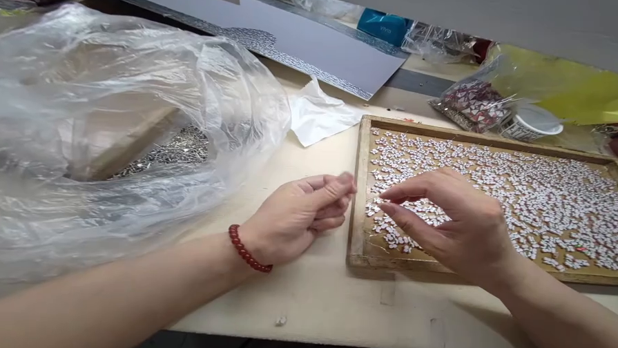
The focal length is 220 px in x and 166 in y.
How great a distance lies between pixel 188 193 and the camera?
22.0cm

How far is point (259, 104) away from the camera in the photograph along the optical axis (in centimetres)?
22.1

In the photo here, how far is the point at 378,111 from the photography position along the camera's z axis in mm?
366

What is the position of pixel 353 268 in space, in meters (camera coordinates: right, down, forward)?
(0.048, 0.134, 0.220)

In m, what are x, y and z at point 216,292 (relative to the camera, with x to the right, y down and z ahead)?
(-0.073, 0.126, 0.179)

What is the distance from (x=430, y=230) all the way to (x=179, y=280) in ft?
0.599

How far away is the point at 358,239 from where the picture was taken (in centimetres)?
21.8

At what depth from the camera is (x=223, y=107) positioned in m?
0.198

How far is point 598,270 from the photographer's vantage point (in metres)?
0.225

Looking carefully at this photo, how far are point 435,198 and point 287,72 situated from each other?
1.214ft

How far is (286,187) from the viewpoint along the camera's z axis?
21.0 cm

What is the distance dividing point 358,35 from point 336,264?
1.957 ft

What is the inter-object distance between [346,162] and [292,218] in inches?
6.46

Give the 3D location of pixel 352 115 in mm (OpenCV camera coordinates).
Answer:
(71, -121, 347)

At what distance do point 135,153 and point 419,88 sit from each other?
0.476 metres

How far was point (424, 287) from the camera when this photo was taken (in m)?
0.210

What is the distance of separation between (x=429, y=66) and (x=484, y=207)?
0.510 meters

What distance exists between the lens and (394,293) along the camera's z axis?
206 millimetres
